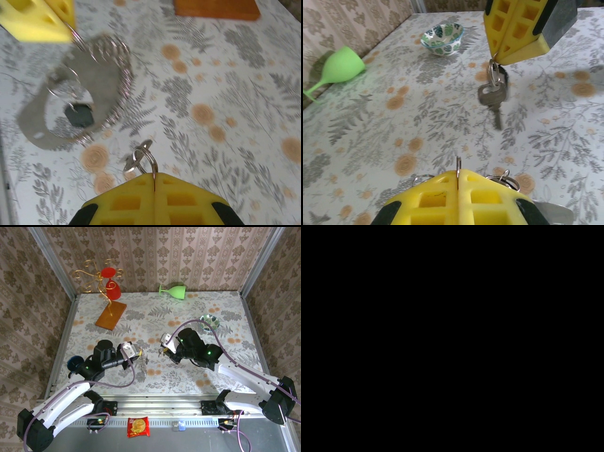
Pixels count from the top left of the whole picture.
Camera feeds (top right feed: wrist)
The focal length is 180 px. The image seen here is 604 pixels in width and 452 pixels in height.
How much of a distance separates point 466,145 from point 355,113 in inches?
11.77

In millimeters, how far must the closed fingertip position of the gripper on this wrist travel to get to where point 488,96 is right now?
83

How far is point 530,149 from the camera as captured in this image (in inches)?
11.61

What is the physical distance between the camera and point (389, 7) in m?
0.71

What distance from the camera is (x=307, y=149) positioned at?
0.41 m

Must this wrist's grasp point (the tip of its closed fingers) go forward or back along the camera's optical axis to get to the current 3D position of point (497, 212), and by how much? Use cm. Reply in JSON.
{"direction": "back", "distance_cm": 3.5}

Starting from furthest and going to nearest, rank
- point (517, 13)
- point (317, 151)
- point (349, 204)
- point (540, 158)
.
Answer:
1. point (317, 151)
2. point (349, 204)
3. point (540, 158)
4. point (517, 13)

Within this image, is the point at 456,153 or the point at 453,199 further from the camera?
the point at 456,153

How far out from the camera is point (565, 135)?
0.30 meters

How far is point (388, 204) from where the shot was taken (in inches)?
2.49

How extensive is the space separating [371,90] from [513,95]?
373 mm

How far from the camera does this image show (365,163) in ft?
1.14

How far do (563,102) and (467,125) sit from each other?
0.18m

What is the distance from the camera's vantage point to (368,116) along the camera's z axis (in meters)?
0.43

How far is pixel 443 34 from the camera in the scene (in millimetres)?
547

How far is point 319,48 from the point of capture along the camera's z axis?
0.53m

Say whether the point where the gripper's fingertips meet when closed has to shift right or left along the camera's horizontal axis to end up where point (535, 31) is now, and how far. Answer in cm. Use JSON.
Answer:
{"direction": "right", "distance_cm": 5.1}

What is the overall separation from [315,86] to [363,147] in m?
0.27

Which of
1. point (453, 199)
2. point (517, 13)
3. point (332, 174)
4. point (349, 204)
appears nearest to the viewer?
point (453, 199)

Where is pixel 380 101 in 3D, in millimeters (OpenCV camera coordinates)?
(-186, -28, 458)

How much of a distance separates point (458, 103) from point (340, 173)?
0.27m

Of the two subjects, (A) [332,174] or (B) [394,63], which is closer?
(A) [332,174]

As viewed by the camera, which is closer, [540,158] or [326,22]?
[540,158]

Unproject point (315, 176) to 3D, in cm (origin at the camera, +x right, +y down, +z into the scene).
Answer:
(-27.2, 12.4, 35.5)

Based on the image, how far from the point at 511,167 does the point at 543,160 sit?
0.05m

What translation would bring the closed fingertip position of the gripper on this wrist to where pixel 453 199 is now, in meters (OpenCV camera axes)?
(-0.002, -0.003, -0.029)

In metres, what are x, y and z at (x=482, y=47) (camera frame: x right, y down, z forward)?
(0.077, -0.186, 0.515)
